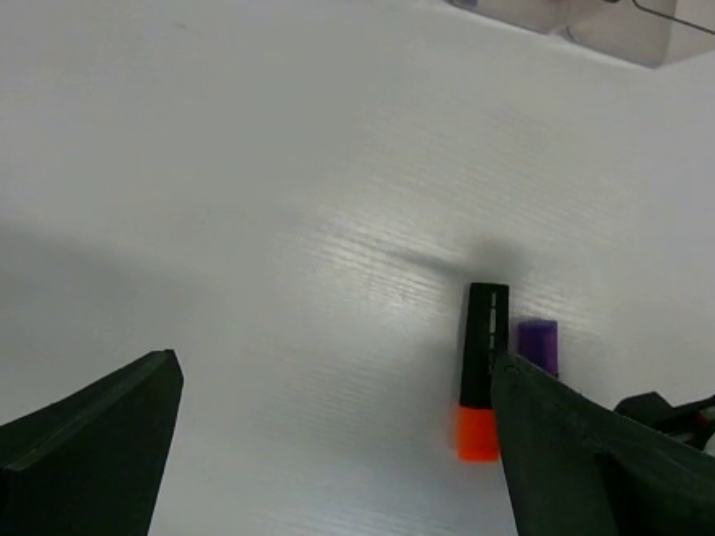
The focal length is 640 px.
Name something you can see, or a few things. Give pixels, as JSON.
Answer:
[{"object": "tray", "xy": [686, 18]}]

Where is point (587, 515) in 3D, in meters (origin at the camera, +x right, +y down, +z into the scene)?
(0.032, 0.035, 0.087)

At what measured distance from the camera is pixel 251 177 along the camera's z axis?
1.119ft

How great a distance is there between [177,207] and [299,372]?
0.111 metres

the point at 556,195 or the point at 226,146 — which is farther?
the point at 556,195

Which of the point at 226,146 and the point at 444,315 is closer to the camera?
the point at 226,146

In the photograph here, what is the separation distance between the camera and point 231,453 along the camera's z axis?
13.56 inches

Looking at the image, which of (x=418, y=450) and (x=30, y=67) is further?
(x=418, y=450)

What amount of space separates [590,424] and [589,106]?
1.110 ft

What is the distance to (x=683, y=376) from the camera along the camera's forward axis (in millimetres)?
420

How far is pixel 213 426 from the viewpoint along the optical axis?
341 mm

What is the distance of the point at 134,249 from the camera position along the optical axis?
327mm

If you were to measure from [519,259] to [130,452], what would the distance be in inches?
11.91

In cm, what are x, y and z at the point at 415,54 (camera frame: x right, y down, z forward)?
(3.3, -12.0, 36.2)

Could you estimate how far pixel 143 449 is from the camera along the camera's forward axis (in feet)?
0.415

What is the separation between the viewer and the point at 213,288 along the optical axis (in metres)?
0.338

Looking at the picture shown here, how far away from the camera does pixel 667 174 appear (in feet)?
1.343

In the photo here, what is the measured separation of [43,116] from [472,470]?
0.306m
